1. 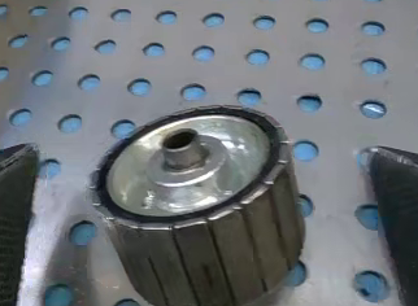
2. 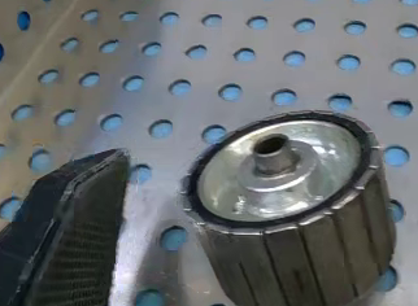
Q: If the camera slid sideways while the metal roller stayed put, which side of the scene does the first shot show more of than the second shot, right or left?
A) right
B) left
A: A
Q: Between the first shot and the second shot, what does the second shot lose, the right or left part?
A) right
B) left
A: A
